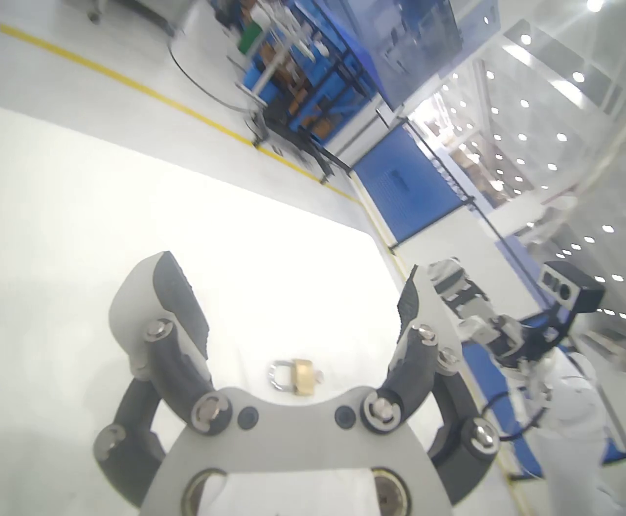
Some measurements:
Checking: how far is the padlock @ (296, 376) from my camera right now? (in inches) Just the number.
12.6
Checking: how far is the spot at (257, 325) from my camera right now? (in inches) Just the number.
12.8
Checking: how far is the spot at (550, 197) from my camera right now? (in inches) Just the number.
153.4
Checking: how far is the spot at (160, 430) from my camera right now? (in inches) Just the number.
7.8
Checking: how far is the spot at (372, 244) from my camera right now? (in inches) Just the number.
33.2
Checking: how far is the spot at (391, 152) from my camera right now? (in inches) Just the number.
122.3
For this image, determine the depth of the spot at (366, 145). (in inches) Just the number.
122.9
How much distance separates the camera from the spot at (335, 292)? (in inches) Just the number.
20.0
